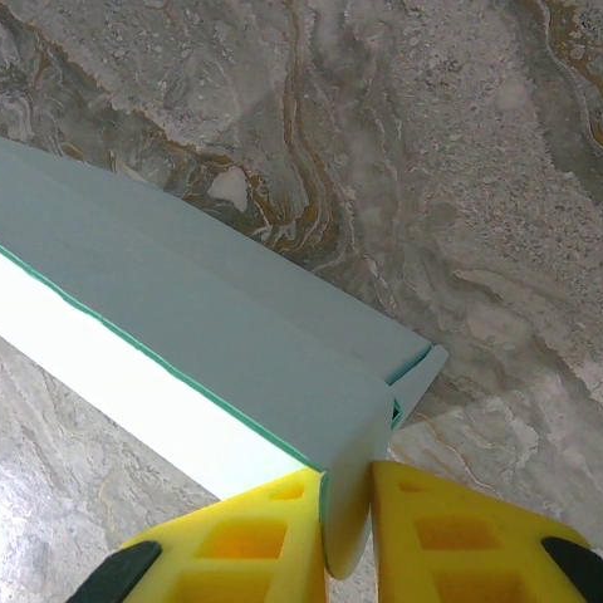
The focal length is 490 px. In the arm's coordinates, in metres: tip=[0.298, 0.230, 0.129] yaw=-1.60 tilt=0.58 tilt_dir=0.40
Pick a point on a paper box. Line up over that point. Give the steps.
Paper box: at (168, 327)
Where the gripper would land: (351, 487)
Offset right in the picture ≈ -0.033 m
Offset up in the picture ≈ 0.031 m
Picture right, in the arm's axes = (cos(yaw), sin(yaw)) = (cos(-1.60), sin(-1.60)) = (-0.029, -1.000)
Picture up, in the arm's axes = (-sin(yaw), cos(yaw)) = (1.000, -0.029)
Move = offset right · picture right + offset up · picture up = -0.033 · (-0.029, -1.000) + 0.031 · (1.000, -0.029) = (0.032, 0.032) m
Target = tip + move = (0.298, 0.230) + (0.032, 0.032) = (0.330, 0.262) m
Length of the move = √(0.032² + 0.032²) = 0.045 m
Lined up before moving (within 0.02 m)? 0.045 ≥ 0.02, so no
